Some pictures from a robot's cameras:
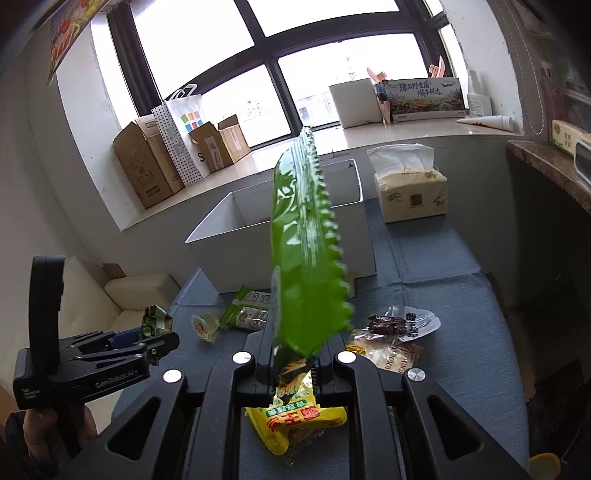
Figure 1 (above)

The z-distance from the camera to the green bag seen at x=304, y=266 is 66 mm.
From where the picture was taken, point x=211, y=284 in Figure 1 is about 445 mm away.
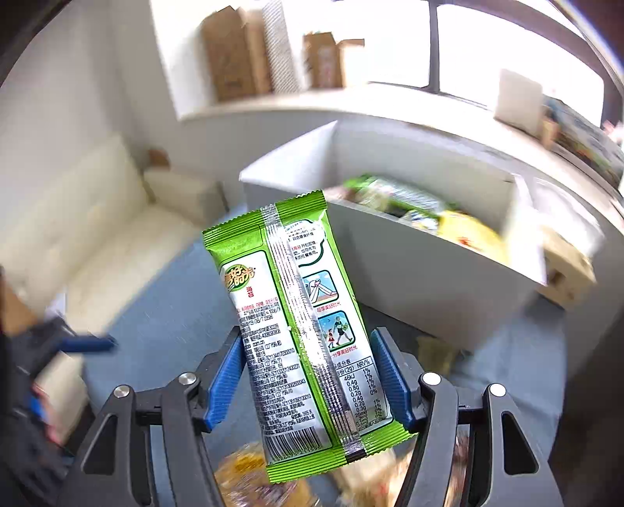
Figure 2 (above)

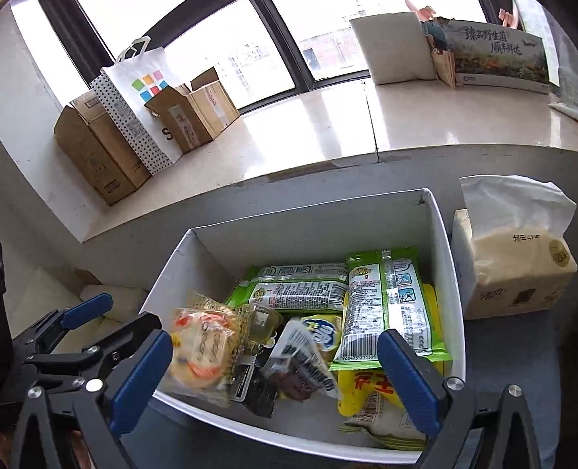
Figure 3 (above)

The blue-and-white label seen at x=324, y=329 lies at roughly 208 mm from the camera.
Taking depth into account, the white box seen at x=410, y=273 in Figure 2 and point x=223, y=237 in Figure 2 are 146 mm apart.
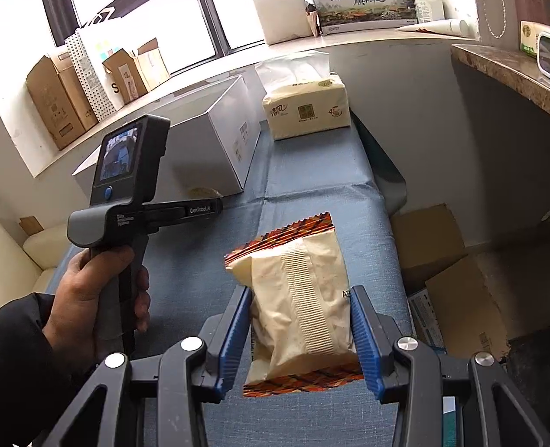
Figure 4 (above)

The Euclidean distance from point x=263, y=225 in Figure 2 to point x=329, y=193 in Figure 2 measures 208 mm.
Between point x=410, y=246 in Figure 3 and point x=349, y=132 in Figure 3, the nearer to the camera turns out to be point x=410, y=246 in Figure 3.
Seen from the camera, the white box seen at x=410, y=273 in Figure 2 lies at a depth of 187 mm.
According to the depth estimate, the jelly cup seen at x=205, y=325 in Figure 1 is 310 mm from the camera.
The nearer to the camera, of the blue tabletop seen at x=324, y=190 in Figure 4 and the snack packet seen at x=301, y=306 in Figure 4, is the snack packet.
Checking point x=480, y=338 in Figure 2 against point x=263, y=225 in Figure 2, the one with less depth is point x=263, y=225 in Figure 2.
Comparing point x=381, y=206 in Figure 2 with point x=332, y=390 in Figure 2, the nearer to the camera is point x=332, y=390 in Figure 2.
